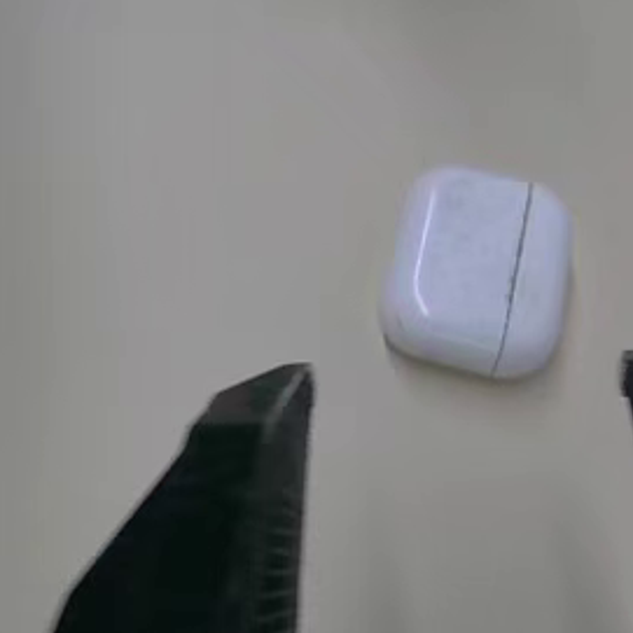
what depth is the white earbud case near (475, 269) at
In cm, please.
20.8 centimeters.
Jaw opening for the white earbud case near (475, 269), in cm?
4.1 centimeters.
